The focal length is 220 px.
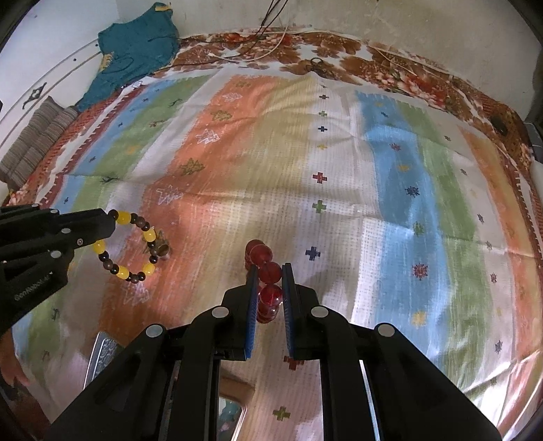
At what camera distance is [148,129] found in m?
0.360

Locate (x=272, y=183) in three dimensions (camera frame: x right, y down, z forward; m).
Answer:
(0.002, -0.048, 0.277)

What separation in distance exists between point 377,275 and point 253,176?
0.654ft

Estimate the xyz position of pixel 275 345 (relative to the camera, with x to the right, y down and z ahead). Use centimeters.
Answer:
(0.4, 12.1, 18.4)

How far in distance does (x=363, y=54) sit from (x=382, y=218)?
658mm

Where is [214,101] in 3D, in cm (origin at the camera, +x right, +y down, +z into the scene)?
(-12.1, -25.0, 39.3)

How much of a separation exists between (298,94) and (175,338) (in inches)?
18.30

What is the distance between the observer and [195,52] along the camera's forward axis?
1.893 ft

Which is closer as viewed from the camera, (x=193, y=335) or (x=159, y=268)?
(x=193, y=335)

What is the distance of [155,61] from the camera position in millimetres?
547

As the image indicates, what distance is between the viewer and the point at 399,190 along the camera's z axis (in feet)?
0.891

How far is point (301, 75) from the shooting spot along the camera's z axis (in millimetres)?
469

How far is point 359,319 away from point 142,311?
23.9cm

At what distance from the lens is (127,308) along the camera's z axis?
19.4cm

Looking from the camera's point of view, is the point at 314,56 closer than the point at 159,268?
No

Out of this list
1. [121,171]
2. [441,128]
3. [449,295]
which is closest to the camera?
[449,295]

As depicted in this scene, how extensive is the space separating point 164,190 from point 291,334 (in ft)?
0.854

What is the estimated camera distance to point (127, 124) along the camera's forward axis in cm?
38.2

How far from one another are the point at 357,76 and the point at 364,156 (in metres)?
0.381

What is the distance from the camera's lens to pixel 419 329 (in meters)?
0.180

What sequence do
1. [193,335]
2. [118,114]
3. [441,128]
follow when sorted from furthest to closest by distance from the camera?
[118,114], [441,128], [193,335]

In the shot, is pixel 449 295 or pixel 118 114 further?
pixel 118 114

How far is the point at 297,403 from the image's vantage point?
0.474 feet
